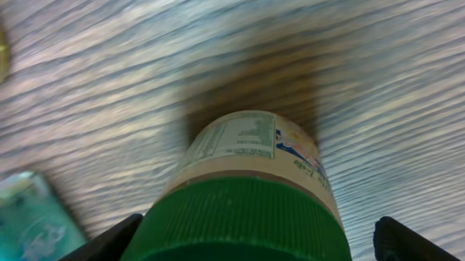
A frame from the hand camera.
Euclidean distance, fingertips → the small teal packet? approx. 123 mm
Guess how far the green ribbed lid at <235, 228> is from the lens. approx. 66 mm
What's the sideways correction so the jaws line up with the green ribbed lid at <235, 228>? 7 mm to the left
